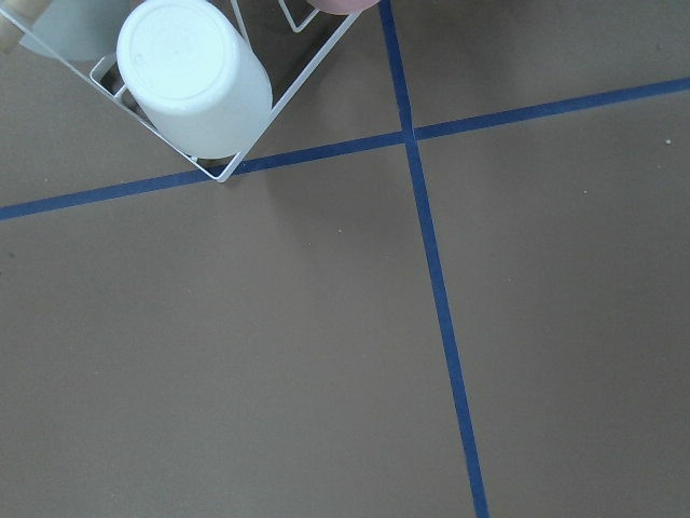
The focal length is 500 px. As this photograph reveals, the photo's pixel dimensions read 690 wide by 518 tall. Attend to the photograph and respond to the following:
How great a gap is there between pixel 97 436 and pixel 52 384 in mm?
54

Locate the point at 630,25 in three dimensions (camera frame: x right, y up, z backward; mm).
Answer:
(224, 186, -393)

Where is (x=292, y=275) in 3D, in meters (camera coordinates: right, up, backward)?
(-0.041, -0.011, -0.394)

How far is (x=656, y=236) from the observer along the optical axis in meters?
0.39

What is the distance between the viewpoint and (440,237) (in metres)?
0.39

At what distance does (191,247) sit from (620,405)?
1.169 feet

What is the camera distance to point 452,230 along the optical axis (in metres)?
0.39

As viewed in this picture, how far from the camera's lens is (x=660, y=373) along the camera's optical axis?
388 millimetres

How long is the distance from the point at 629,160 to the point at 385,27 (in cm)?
21.8

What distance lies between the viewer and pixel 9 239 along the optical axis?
39.8 cm

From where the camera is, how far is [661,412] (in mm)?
387

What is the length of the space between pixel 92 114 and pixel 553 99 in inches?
14.40

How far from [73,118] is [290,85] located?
175 millimetres

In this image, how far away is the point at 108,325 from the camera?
395mm

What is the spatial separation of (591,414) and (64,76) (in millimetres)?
495

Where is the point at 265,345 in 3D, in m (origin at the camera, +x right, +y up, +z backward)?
(-0.062, -0.066, -0.393)

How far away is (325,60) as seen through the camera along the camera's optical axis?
397 millimetres

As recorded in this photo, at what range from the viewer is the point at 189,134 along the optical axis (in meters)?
0.27
